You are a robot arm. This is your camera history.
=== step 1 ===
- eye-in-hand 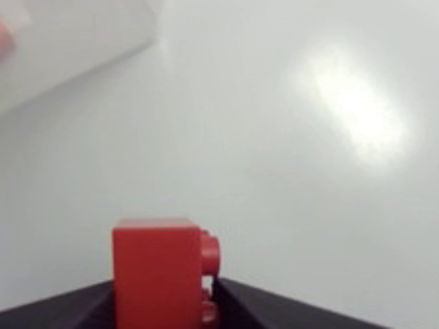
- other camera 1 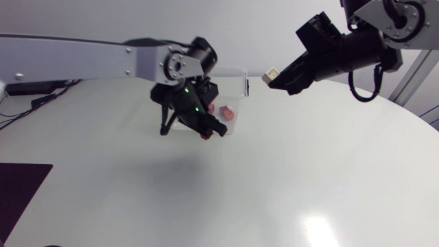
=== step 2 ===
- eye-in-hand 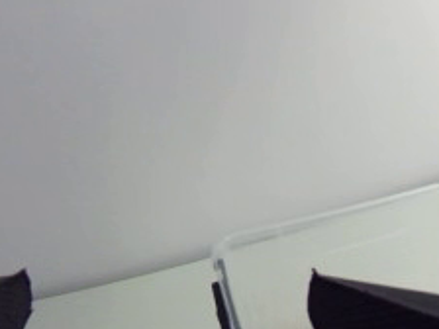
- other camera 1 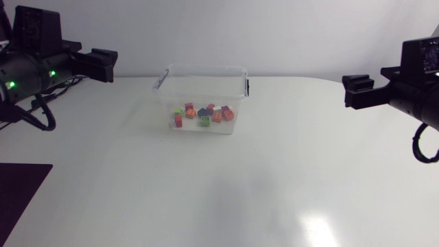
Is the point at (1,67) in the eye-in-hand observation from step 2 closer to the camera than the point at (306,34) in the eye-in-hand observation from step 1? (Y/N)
N
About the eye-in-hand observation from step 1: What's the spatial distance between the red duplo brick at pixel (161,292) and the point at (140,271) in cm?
~0.7 centimeters
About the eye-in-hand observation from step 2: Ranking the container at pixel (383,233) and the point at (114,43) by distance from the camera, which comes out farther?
The point at (114,43)
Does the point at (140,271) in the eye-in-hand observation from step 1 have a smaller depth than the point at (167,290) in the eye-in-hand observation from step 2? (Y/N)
Y
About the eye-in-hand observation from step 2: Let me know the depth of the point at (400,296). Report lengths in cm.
~7.4 centimeters
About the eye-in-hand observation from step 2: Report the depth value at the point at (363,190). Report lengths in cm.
~79.0 centimeters
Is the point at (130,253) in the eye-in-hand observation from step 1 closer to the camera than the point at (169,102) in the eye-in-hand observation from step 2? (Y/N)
Y
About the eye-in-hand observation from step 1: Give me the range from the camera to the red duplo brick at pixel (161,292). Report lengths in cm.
~9.2 centimeters
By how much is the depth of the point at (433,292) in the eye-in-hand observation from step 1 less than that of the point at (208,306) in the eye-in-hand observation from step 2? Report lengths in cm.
36.7 centimeters
